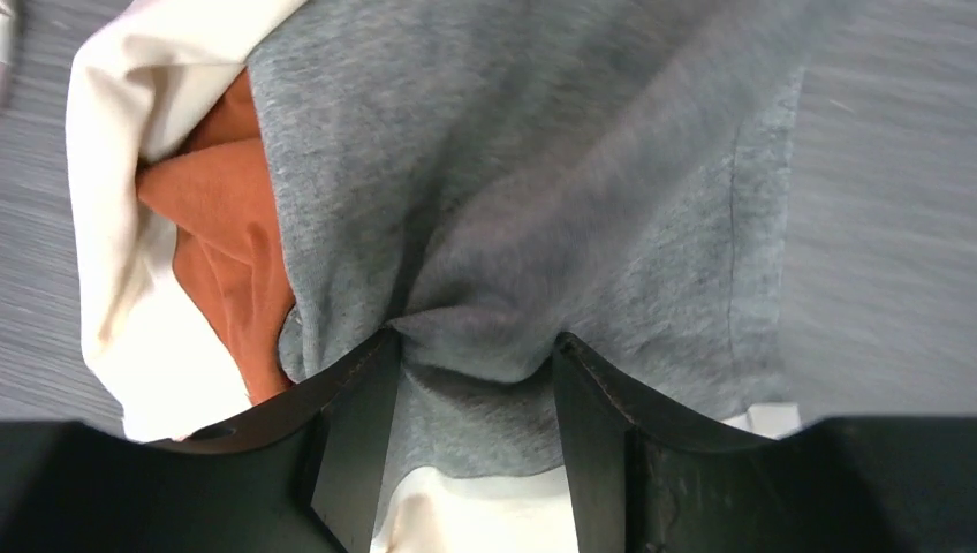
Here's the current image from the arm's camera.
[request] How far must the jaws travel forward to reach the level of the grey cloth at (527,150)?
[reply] 0.035 metres.
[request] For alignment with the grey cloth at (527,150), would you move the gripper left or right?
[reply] Right.
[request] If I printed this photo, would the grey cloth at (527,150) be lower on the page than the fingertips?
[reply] No.
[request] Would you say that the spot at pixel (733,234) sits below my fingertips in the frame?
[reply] No.
